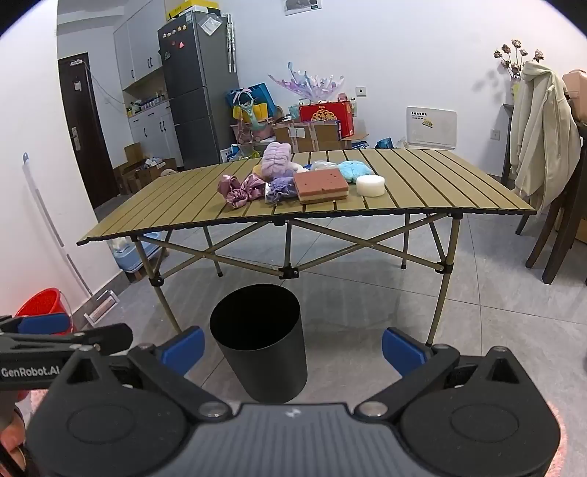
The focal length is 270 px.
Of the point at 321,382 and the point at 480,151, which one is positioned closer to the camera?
the point at 321,382

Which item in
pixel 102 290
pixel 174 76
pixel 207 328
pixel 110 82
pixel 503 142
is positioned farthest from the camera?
pixel 110 82

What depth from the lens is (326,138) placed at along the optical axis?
173.7 centimetres

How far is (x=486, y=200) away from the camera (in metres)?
0.460

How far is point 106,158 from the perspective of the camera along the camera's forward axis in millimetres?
2709

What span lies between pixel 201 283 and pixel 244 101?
1.763 meters

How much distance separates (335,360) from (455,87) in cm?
217.0

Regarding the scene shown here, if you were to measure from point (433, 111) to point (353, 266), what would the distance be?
5.325 ft

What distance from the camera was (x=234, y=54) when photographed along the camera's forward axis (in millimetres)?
2073

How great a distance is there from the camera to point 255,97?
207.4 centimetres

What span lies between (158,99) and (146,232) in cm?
300.1

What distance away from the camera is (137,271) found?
4.100 ft

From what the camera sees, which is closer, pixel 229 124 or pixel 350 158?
pixel 350 158

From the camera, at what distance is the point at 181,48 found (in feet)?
5.666

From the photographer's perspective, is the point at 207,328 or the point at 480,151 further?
the point at 480,151

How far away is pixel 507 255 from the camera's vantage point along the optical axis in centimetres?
103.6

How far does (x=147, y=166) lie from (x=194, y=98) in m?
1.243

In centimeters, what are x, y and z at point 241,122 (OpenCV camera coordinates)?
(-47.5, -123.4, 211.0)

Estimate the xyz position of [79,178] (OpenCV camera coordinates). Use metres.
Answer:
(-0.967, -0.385, 0.883)

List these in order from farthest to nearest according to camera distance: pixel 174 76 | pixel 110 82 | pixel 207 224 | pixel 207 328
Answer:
pixel 110 82, pixel 174 76, pixel 207 328, pixel 207 224

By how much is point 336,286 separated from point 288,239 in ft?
1.342

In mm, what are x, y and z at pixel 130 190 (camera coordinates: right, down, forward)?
(-2121, -949, 2933)

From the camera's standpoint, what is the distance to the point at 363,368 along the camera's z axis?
73.7 cm
